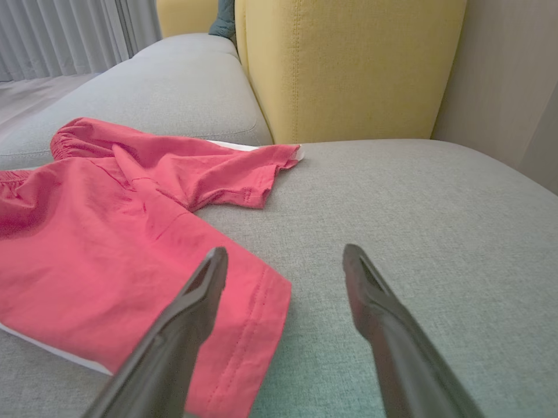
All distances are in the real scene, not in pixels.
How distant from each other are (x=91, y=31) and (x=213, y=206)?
12.543 ft

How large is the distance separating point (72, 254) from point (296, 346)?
6.09 inches

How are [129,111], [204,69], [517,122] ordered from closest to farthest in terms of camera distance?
[517,122], [129,111], [204,69]

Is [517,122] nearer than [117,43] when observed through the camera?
Yes

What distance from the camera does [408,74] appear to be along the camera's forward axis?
1.632ft

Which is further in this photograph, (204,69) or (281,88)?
(204,69)

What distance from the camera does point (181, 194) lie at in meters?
0.248

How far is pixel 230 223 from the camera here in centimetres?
24.2

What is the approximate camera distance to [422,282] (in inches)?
7.55

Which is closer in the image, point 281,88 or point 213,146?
point 213,146

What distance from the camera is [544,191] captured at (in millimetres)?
315

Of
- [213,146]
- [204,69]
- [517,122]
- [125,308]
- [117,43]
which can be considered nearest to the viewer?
[125,308]

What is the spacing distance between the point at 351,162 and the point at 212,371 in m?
0.285

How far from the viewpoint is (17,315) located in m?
0.144

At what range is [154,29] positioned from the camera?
314.8 centimetres

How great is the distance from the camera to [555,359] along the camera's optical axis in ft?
0.492

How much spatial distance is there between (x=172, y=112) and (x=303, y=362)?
587 mm

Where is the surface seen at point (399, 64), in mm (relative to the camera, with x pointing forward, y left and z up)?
(485, -199, 239)

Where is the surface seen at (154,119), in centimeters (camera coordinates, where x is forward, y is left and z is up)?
(58.4, 24.8, 17.7)

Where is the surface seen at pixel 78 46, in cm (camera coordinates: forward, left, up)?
(308.9, 212.0, 172.2)

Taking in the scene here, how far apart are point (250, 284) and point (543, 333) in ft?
0.596

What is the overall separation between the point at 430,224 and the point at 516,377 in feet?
0.420

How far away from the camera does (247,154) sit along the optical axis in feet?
1.033
